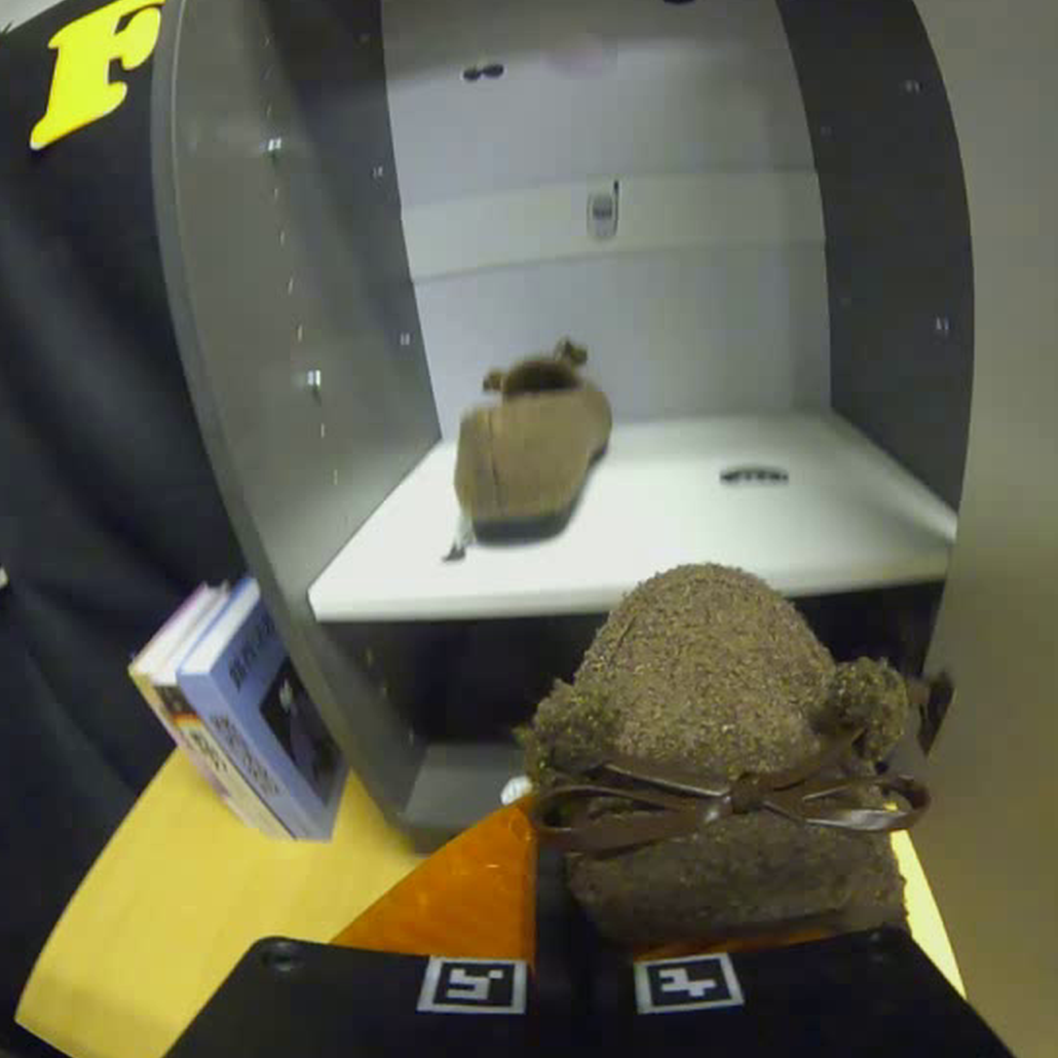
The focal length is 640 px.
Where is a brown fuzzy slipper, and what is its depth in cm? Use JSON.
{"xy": [532, 439], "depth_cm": 32.2}
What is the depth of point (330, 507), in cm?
34.3
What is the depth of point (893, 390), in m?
0.369
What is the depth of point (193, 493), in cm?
66.1
